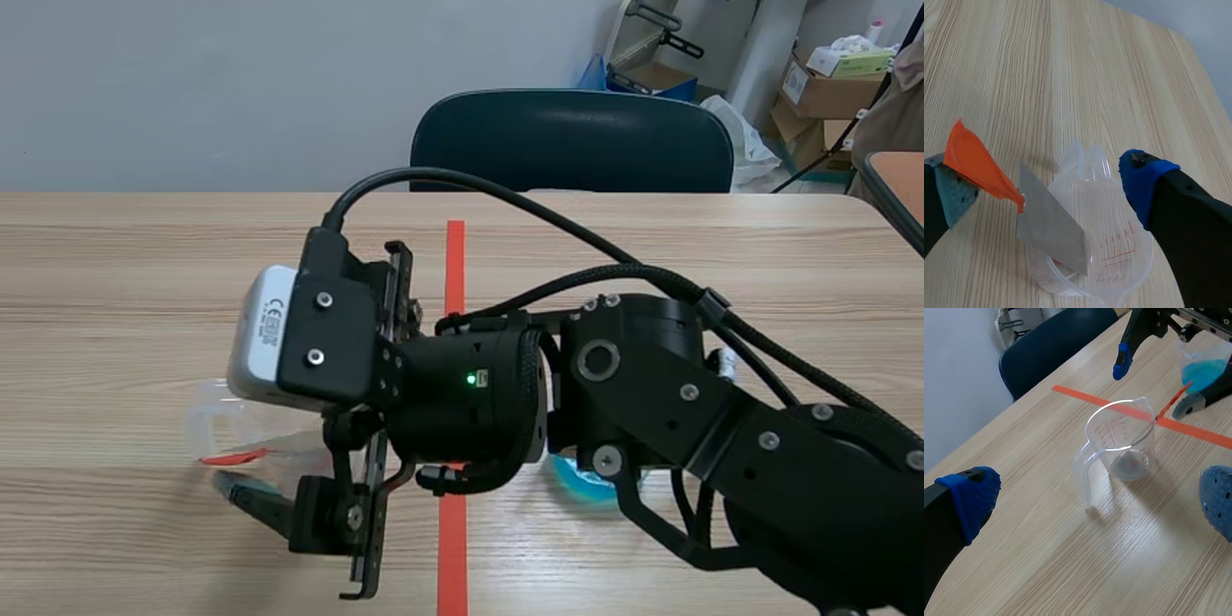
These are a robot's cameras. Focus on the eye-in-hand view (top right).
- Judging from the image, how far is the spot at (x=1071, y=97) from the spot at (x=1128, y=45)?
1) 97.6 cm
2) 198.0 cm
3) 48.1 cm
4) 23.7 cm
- 4
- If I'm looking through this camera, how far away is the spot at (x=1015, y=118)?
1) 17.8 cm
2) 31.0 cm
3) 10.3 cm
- 2
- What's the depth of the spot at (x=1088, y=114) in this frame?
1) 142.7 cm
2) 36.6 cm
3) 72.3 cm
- 2
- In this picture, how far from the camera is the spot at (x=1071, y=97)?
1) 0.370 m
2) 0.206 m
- 1
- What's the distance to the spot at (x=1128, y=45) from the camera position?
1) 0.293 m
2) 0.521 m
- 2
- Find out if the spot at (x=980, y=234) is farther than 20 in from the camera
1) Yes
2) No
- 2
